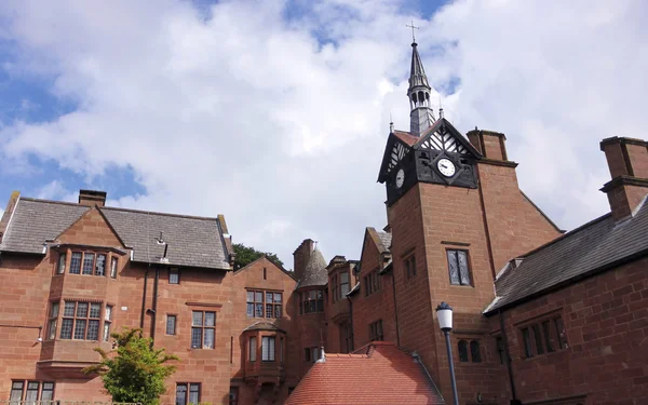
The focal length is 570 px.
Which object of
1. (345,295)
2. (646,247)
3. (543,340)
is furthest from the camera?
(345,295)

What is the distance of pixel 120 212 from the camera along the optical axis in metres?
34.6

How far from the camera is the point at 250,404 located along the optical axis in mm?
33281

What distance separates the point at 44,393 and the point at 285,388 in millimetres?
13550

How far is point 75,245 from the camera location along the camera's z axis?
29.0m

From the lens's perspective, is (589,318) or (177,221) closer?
(589,318)

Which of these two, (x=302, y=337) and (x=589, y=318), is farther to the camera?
(x=302, y=337)

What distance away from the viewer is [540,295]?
21.4 meters

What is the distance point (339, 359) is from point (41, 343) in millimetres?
15041

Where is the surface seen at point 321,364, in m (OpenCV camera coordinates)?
(-0.11, 6.58, 23.03)

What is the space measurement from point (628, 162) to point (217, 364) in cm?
2243

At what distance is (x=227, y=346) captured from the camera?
1246 inches

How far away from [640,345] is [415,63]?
67.5 feet

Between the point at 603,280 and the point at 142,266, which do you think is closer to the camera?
the point at 603,280

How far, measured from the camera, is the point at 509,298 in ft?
77.2

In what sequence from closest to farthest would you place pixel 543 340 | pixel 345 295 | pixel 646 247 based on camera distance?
pixel 646 247 → pixel 543 340 → pixel 345 295

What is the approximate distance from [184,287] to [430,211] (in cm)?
1460

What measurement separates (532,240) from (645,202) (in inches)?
315

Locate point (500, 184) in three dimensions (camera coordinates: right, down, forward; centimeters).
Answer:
(895, -93, 2873)

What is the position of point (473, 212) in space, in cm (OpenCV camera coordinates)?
(721, 47, 2731)

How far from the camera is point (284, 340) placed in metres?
35.3

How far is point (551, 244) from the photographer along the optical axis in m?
24.8

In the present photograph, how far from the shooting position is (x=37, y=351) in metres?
27.6
